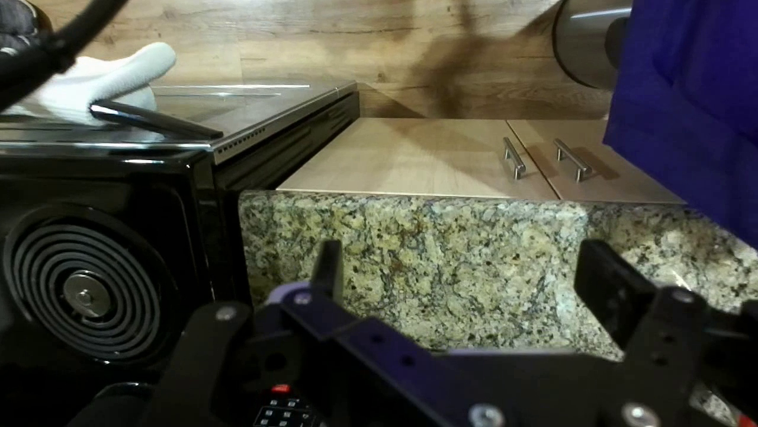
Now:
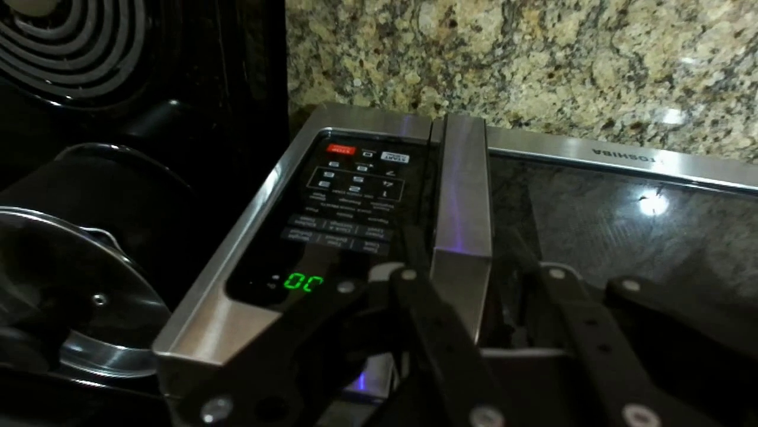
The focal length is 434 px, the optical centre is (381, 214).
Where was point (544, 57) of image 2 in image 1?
[415, 301]
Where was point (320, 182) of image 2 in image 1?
[261, 421]
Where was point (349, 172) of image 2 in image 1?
[281, 409]
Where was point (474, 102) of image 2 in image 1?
hidden
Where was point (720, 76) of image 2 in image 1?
[529, 304]
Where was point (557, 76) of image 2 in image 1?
[427, 311]
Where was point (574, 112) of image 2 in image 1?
[446, 331]
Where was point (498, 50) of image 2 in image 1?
[385, 299]
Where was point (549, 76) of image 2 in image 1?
[422, 311]
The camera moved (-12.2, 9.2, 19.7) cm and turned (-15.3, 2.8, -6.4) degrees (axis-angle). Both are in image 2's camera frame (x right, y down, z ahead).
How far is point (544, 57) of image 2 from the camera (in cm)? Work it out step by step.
Match in image 1: (415, 301)
Lens distortion: small
Corrected for the turn = (415, 301) rotated by (15.3, -2.8, 6.4) degrees = (390, 186)
Disparity in x = 390 − 544 = -154 px
Pixels from centre = 390 − 381 = 9 px
Depth = (focal length × move right − pixels from centre × move ahead) / disparity = (434 × (-12.2) − 9 × 19.7) / (-154) = (-5294.8 − 177.3) / (-154) = -5472.1 / (-154) = 35.5 cm
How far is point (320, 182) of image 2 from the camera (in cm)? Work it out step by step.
Match in image 1: (261, 421)
Lens distortion: small
Corrected for the turn = (261, 421) rotated by (15.3, -2.8, 6.4) degrees = (234, 280)
Disparity in y = 280 − 182 = 98 px
Pixels from centre = 280 − 214 = 66 px
Depth = (focal length × move down − pixels from centre × move ahead) / disparity = (434 × 9.2 − 66 × 19.7) / 98 = (3992.8 − 1300.2) / 98 = 2692.6 / 98 = 27.5 cm
